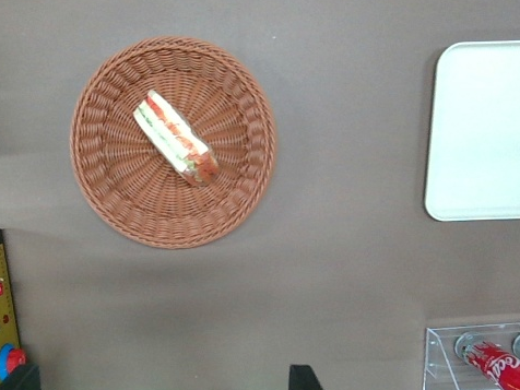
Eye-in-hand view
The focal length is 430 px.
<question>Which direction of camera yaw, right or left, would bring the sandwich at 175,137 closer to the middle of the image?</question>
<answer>Left.</answer>
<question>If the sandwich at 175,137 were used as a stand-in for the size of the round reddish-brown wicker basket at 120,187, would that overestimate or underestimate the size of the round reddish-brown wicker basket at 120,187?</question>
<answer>Underestimate.</answer>
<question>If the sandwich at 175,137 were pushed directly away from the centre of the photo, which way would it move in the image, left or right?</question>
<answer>Left.</answer>
